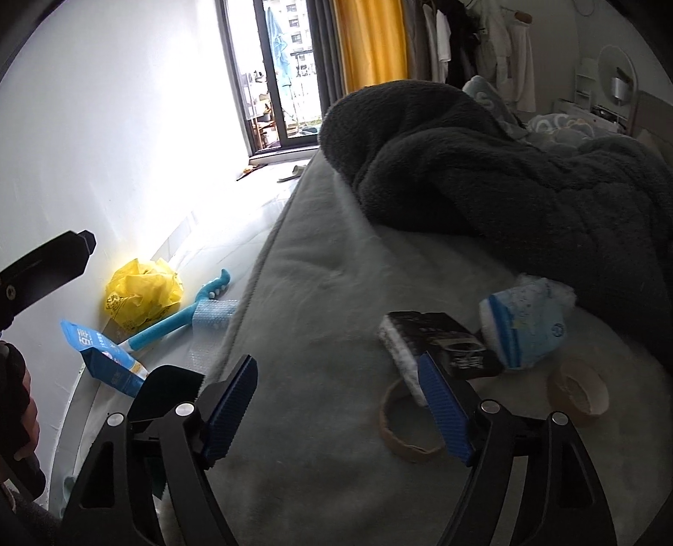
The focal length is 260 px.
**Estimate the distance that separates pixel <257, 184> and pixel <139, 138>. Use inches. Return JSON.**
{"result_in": 36.7}

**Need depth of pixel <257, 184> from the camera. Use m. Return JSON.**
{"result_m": 1.720}

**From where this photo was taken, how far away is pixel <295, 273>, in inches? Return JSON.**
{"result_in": 10.1}

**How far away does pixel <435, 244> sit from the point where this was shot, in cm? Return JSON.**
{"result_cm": 27.8}

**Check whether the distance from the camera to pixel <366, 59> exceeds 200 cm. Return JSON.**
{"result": false}

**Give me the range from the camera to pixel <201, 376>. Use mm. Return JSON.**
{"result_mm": 349}

